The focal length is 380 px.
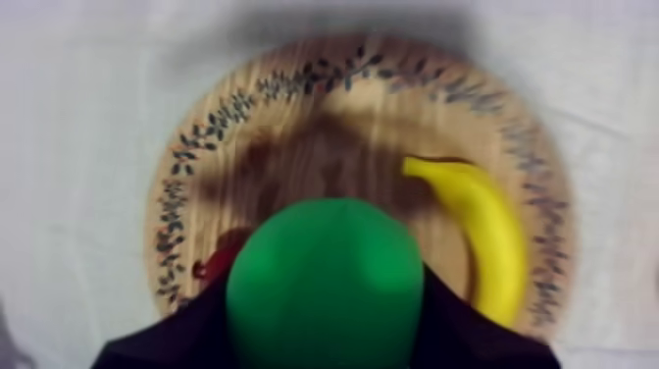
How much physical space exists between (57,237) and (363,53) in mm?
307

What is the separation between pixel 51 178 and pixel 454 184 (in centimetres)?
32.5

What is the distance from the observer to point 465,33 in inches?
8.65

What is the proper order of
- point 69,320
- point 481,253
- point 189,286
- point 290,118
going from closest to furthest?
point 481,253 < point 290,118 < point 189,286 < point 69,320

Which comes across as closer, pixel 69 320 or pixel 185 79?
pixel 185 79

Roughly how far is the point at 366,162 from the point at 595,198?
17.0 centimetres

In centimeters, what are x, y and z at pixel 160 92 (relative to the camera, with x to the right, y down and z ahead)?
(-12.8, -6.6, 24.3)

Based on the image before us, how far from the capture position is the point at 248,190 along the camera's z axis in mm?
246

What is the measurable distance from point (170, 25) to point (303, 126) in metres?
0.124

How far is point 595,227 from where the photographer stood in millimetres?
234

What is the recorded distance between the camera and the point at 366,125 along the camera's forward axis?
23.1 centimetres

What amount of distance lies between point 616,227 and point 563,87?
0.375ft

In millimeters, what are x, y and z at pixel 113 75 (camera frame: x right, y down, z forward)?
(-173, -84, 244)

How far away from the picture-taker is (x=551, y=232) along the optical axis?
0.737 feet

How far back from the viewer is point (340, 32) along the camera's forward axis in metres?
0.215

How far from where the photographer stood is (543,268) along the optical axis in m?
0.230

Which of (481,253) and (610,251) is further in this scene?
(610,251)

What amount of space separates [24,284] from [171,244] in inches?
8.88

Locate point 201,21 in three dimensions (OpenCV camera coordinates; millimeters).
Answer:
(-95, -113, 232)

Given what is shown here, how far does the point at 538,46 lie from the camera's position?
217 mm

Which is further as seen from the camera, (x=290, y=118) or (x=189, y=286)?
(x=189, y=286)

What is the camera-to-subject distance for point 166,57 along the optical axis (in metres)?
0.238

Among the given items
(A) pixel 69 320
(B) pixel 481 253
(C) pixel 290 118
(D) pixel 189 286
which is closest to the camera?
(B) pixel 481 253
